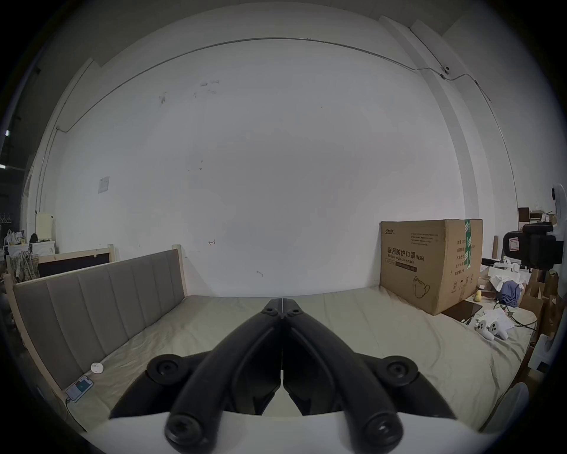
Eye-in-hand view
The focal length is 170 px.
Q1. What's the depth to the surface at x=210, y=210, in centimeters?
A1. Roughly 111.9 cm.

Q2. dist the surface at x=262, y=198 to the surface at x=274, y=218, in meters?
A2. Roughly 0.163 m.

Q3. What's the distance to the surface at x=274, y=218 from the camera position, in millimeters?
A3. Roughly 1137 mm.

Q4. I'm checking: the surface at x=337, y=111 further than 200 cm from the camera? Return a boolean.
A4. False

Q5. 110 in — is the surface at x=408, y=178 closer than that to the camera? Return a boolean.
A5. True

